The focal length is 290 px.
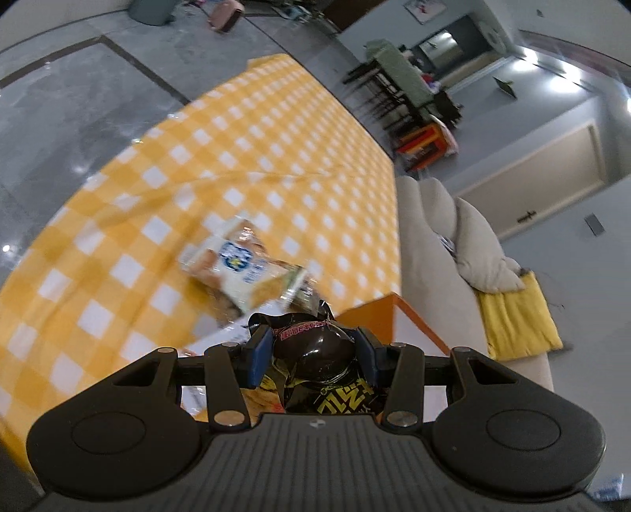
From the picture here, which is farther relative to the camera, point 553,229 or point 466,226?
point 553,229

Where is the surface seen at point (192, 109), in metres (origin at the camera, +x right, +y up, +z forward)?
(-0.203, 0.248, 0.396)

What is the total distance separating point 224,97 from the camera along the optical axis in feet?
1.534

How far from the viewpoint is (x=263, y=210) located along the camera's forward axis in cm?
42.7

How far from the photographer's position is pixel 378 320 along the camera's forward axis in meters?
0.358

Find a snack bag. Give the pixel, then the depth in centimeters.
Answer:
(241, 268), 29.9 centimeters

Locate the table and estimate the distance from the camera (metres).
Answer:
[237,158], 0.431 metres

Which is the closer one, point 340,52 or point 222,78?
point 222,78

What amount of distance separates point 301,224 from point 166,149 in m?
0.245

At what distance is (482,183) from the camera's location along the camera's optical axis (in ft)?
7.996

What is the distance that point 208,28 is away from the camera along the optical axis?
1307 millimetres

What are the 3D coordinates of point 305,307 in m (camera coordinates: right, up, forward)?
(-0.016, -0.057, 0.375)

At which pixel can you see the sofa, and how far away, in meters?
(434, 236), 1.078 meters

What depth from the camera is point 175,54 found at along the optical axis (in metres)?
1.008

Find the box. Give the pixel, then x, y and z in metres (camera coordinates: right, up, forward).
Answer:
(381,315), at (0.080, -0.067, 0.361)

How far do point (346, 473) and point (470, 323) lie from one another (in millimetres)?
1108

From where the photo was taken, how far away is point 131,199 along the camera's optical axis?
10.65 inches

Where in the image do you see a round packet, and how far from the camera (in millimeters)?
(316,347), 130 millimeters

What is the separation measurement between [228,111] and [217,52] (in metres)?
1.270

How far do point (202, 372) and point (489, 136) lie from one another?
10.402 feet

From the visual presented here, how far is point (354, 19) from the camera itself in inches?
144.83

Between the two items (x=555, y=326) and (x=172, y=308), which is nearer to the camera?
(x=172, y=308)
